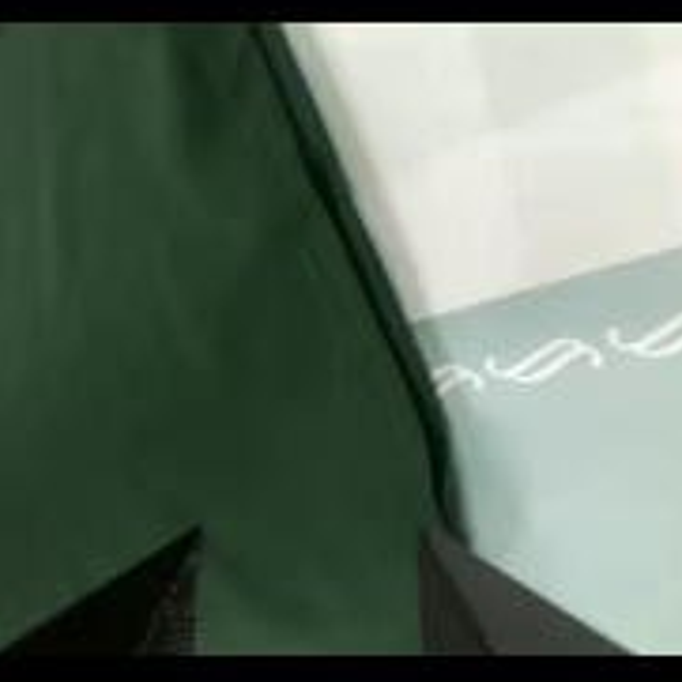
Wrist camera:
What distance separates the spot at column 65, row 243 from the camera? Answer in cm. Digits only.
35.6
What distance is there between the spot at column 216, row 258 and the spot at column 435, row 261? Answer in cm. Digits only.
8.8
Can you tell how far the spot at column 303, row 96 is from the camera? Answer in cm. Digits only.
26.5
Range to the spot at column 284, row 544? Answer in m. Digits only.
0.309
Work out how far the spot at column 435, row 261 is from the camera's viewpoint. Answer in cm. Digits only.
25.0
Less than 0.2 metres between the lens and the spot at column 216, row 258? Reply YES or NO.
NO.
